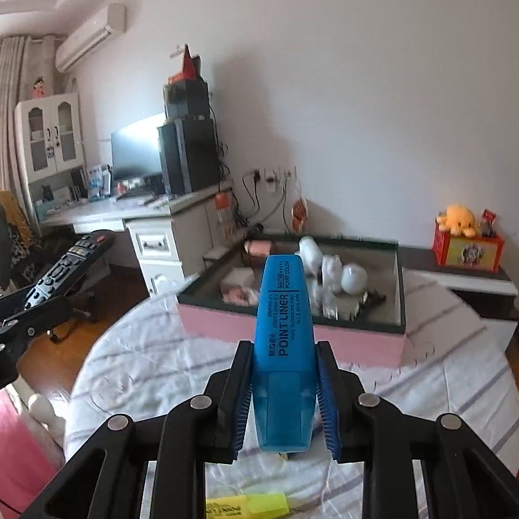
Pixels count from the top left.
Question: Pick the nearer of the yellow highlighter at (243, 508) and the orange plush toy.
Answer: yellow highlighter

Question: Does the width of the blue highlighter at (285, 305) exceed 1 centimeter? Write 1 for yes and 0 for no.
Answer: 1

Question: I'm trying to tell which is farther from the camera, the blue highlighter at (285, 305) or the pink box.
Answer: pink box

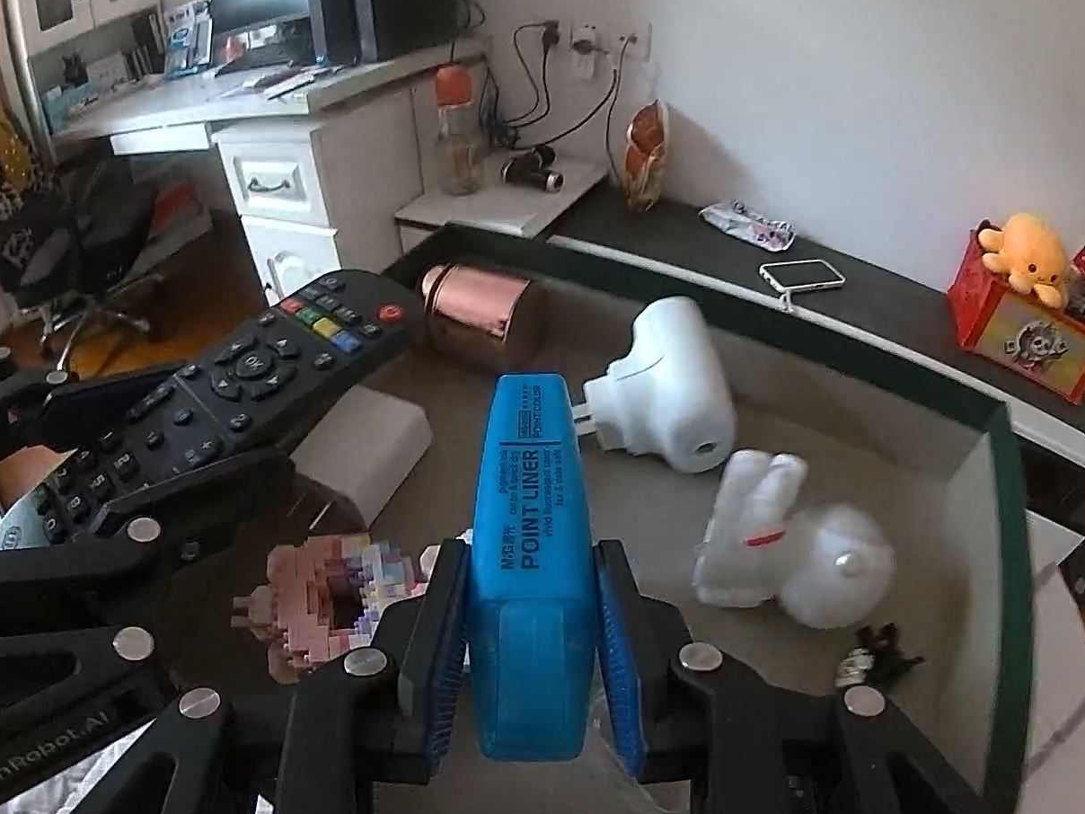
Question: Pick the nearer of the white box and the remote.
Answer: remote

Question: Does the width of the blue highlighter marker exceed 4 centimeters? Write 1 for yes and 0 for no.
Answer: 0

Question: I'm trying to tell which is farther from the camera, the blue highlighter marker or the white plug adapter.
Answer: white plug adapter

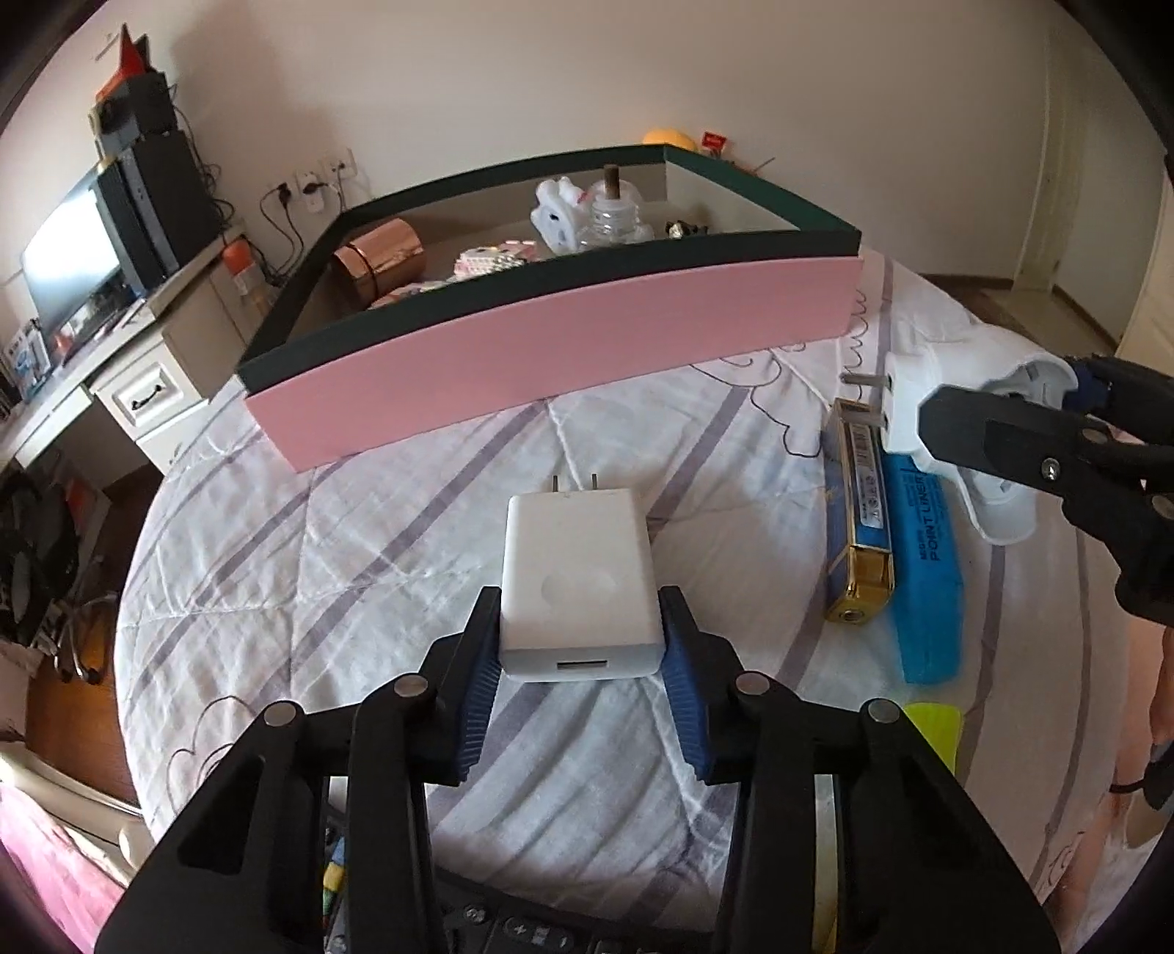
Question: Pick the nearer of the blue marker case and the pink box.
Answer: blue marker case

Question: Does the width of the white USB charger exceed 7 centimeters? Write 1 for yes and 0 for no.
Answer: 0

